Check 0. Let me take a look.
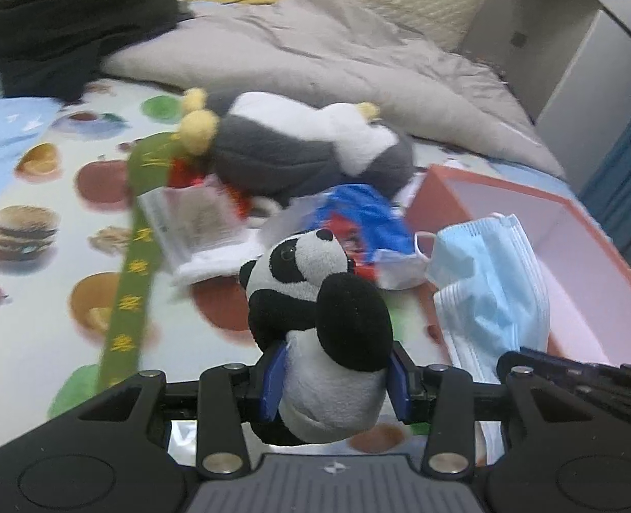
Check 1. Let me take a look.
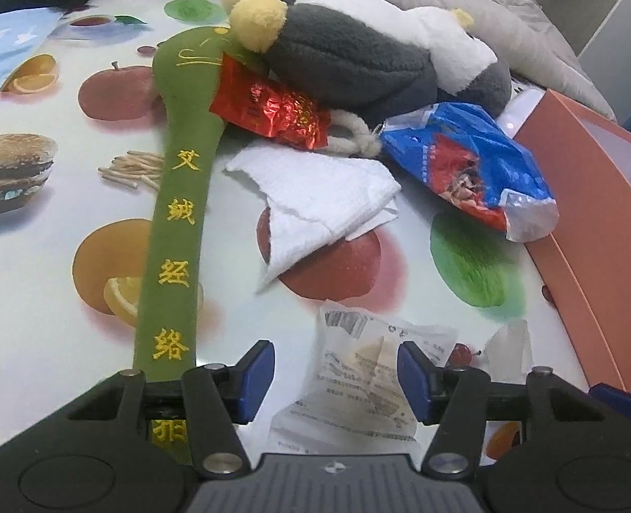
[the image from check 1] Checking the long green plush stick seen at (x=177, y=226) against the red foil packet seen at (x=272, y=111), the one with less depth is the long green plush stick.
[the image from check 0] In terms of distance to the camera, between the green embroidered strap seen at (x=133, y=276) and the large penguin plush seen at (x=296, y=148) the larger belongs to the large penguin plush.
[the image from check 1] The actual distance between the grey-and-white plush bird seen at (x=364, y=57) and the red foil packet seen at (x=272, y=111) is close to 83 mm.
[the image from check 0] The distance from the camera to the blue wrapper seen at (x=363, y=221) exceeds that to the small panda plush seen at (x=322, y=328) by 267 mm.
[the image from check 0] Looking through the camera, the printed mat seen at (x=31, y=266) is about 294 mm away.
